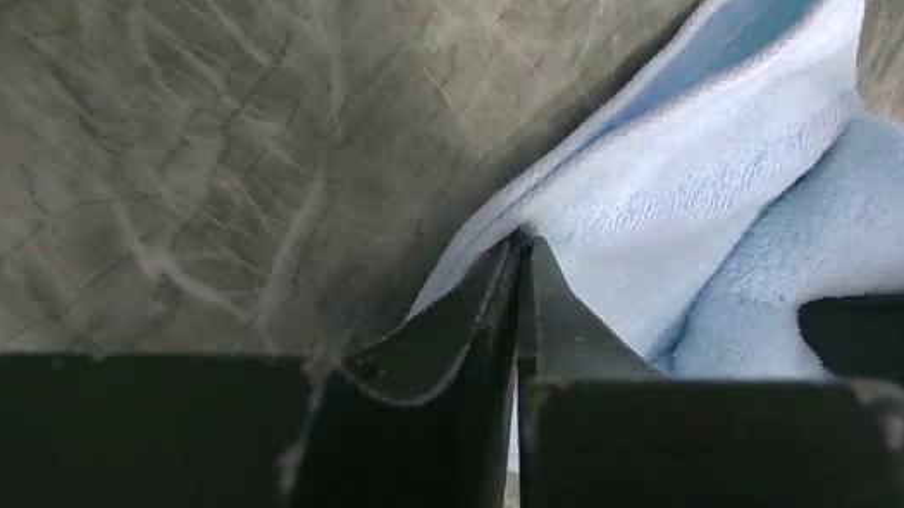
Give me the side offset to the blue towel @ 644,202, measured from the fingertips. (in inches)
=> 1.2 inches right
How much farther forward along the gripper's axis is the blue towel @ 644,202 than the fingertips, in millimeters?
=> 16 millimeters
